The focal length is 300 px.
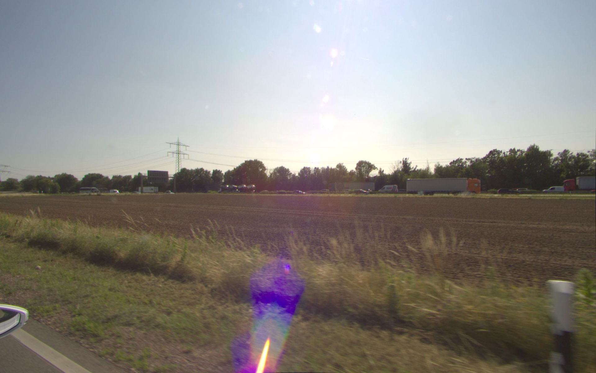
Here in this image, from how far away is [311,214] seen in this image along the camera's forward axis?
26918 mm

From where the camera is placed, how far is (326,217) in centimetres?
2442

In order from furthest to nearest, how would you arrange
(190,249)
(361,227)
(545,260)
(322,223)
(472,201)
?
(472,201)
(322,223)
(361,227)
(545,260)
(190,249)

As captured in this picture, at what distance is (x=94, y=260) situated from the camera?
24.5 feet

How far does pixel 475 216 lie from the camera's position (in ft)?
86.4

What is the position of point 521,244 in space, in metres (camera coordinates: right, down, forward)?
(9.22, 2.07, 12.59)

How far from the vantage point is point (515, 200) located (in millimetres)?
53329

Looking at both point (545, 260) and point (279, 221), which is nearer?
point (545, 260)

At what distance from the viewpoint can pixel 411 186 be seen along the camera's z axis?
78.4 m

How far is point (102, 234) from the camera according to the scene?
853cm

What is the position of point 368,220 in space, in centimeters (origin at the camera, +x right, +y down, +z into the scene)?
(506, 197, 2192)

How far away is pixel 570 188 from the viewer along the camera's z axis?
76133 millimetres

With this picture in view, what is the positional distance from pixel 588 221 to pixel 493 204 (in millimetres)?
23551

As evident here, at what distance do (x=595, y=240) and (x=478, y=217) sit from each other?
11.9 m

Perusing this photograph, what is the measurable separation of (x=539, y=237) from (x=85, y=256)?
18.3 meters

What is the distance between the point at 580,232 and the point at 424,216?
34.8 ft

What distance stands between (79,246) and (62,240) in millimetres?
1065

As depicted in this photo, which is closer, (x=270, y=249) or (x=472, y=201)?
(x=270, y=249)

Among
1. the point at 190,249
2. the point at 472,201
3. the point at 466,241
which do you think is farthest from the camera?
the point at 472,201

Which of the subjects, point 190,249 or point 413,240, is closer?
point 190,249

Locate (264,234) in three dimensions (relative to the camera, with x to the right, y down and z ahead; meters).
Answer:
(-1.63, 1.95, 14.66)

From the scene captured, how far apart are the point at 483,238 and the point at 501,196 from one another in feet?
186

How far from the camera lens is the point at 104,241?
7664 millimetres
